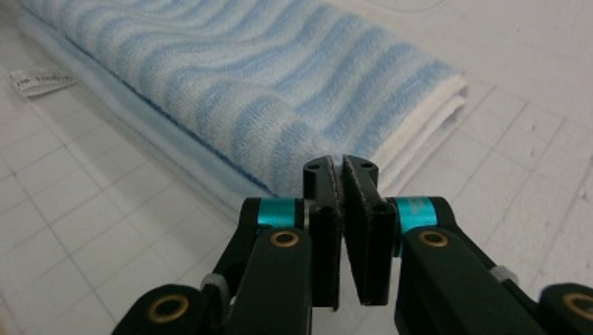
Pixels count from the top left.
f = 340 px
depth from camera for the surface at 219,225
139 mm
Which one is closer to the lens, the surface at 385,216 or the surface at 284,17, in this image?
the surface at 385,216
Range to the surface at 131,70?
167 mm
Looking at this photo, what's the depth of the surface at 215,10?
217 mm
